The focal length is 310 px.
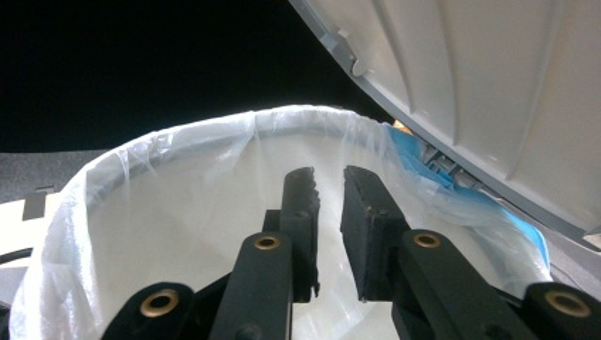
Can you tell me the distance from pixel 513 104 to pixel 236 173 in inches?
6.35

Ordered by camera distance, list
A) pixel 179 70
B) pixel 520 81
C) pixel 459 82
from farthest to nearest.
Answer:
pixel 179 70 > pixel 459 82 > pixel 520 81

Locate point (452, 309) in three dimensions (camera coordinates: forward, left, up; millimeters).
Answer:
(50, -25, -23)

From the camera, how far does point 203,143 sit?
0.182m

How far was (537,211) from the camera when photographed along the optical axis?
143 mm

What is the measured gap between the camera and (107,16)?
71.2 cm

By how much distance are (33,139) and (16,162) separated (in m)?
0.150

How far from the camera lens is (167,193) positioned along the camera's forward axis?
0.609ft

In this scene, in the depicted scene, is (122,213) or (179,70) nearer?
(122,213)

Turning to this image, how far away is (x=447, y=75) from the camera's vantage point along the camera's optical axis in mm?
123

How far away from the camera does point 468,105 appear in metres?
0.131

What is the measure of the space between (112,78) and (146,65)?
124 millimetres

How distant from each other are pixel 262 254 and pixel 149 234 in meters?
0.157

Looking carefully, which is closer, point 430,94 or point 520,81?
point 520,81

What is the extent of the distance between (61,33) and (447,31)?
0.958m

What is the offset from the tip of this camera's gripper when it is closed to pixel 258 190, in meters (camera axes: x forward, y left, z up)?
(0.125, 0.041, -0.009)

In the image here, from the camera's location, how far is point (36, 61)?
0.821 m

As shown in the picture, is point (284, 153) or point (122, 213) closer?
point (122, 213)

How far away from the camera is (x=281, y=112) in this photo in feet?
0.676

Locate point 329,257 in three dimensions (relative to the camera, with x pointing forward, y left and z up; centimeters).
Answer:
(28.4, -2.7, -8.1)

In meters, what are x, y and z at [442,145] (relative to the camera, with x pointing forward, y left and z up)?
(0.179, -0.083, 0.014)

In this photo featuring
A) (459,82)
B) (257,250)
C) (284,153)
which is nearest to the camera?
(257,250)

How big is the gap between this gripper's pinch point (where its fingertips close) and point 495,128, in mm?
79

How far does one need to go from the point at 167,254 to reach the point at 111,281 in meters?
0.048

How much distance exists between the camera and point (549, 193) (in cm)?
13.2

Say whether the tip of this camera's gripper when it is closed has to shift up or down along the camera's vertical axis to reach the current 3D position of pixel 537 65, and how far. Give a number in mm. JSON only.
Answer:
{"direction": "up", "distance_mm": 34}

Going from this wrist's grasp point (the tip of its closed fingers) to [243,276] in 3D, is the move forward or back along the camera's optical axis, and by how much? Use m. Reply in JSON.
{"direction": "back", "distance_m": 0.054}
